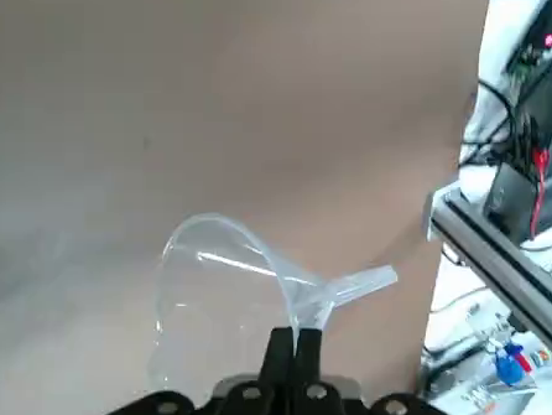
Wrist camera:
pixel (333, 185) vs pixel (389, 317) closest: pixel (333, 185)
pixel (227, 283) vs pixel (206, 100) closest: pixel (227, 283)
pixel (139, 58) vs pixel (454, 231) closest: pixel (139, 58)
pixel (133, 239) distance from lens: 36.9 cm
line length pixel (389, 317) to pixel (454, 231): 21.3 cm
dist pixel (139, 58) to pixel (206, 100): 5.2 cm
